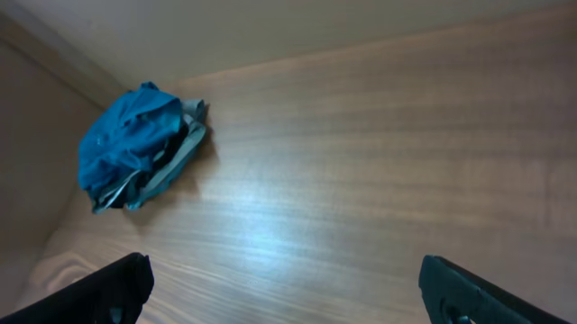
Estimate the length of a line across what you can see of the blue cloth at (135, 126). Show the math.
Real span ≈ 26.9 cm
Edges: (91, 190), (161, 91)
Span in the image = √((161 - 91)² + (190 - 91)²) = 121 px
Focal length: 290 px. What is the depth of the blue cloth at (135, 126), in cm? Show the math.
Depth = focal length × real span / span in the image = 290 × 26.9 / 121 = 64.5 cm
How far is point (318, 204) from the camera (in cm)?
50.1
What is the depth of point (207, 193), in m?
0.629
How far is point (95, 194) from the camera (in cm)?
63.7
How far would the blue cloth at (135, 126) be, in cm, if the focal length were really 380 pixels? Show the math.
Depth = focal length × real span / span in the image = 380 × 26.9 / 121 = 84.5 cm
